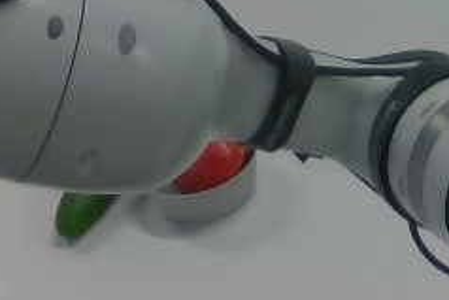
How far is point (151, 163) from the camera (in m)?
0.513
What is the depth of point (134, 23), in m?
0.499
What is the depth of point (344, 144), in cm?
69.3
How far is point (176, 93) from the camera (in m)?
0.506
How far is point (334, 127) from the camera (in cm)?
68.4
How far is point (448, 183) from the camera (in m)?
0.605
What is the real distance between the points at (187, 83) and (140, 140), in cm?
3.2
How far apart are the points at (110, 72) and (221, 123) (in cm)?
14.5
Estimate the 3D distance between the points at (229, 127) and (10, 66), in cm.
18.0
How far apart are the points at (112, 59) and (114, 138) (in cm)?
3.5
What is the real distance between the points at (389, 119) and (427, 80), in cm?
3.3
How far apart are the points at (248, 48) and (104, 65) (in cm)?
15.2
